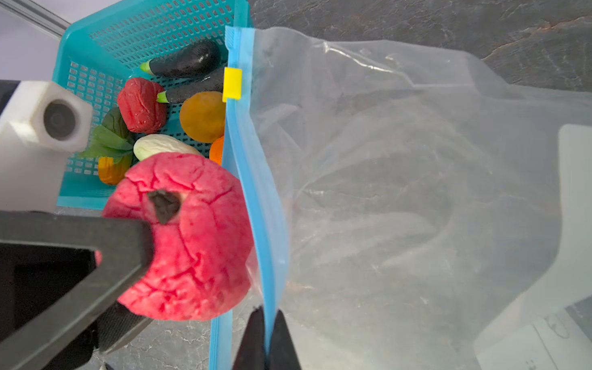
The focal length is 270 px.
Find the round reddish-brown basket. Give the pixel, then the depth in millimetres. I can't see the round reddish-brown basket here.
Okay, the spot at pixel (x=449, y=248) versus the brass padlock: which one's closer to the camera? I can't see the brass padlock here.
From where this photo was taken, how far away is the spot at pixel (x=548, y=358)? In camera coordinates, the spot at pixel (x=548, y=358) has a depth of 242 millimetres.
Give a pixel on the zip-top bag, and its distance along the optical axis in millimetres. (x=397, y=189), 292 millimetres
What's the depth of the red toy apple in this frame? The image puts the red toy apple at a depth of 87 millimetres.
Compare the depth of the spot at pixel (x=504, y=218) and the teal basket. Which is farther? Between the spot at pixel (x=504, y=218) and the teal basket, the greater distance from the camera belongs to the teal basket.
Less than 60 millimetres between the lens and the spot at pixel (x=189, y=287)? No.
